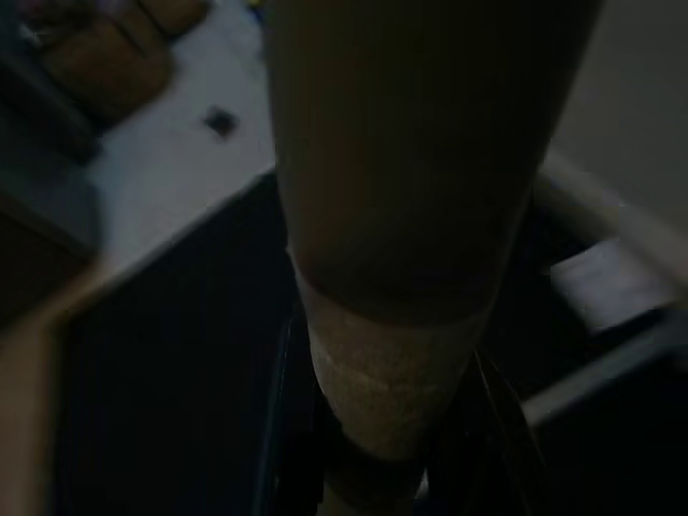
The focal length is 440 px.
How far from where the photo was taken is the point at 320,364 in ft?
0.205

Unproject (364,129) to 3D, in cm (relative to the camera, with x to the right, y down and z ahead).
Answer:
(0.1, -1.2, 4.3)

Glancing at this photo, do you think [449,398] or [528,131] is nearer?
[528,131]

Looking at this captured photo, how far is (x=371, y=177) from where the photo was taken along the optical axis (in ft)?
0.150

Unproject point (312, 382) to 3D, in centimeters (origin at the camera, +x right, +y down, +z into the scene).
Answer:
(-0.6, 1.9, 6.7)

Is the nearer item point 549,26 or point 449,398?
point 549,26

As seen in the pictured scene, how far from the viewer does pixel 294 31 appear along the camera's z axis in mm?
40

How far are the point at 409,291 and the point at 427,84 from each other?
0.024m

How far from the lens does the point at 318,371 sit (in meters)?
0.065

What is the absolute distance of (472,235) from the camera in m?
0.050

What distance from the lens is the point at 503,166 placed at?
4.5cm

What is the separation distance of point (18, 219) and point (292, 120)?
3.340ft

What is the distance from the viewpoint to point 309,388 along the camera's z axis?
0.066 metres

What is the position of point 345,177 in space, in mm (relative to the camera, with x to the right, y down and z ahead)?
(0, -8, 47)

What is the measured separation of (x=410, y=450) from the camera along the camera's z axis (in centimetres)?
7.0

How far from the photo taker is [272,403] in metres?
0.064

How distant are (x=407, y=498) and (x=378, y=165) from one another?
6.3 centimetres

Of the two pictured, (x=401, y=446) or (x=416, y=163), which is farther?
(x=401, y=446)

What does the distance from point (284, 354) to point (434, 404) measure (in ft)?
0.081
